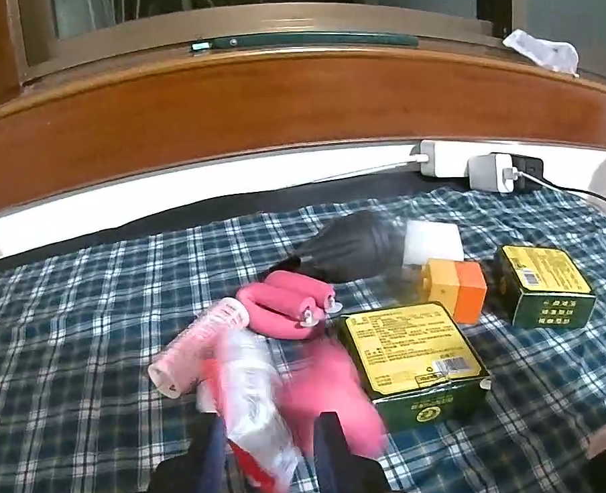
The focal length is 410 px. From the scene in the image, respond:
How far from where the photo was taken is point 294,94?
0.427 m

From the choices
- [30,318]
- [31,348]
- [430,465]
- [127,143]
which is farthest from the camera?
[127,143]

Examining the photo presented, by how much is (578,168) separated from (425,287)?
561 mm

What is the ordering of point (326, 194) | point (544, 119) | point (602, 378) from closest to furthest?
point (602, 378)
point (326, 194)
point (544, 119)

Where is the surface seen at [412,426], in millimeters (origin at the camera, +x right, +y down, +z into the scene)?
(58, 90, 192)

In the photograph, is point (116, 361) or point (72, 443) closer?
point (72, 443)

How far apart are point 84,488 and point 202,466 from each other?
0.135m

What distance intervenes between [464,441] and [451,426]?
0.040ft

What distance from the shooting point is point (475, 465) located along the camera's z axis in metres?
0.172

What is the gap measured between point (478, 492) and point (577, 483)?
0.061 m

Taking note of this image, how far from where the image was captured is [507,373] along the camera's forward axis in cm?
22.7

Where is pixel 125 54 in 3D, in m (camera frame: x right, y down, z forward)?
(-0.205, -0.240, 0.427)

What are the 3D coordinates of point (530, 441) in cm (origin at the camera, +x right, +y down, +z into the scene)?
(12.6, 9.9, 18.0)

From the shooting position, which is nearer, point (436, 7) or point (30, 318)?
point (30, 318)

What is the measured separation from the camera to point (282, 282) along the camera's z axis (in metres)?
0.270

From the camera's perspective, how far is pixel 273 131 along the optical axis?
0.443 m

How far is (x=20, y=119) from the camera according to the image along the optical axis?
341 millimetres

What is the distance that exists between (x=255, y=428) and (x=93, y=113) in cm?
37.0

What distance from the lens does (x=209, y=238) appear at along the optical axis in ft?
1.284

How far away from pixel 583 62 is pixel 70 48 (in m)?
0.822

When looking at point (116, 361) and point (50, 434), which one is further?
point (116, 361)

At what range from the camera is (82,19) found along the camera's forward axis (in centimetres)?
42.9

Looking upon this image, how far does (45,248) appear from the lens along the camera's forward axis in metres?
0.399
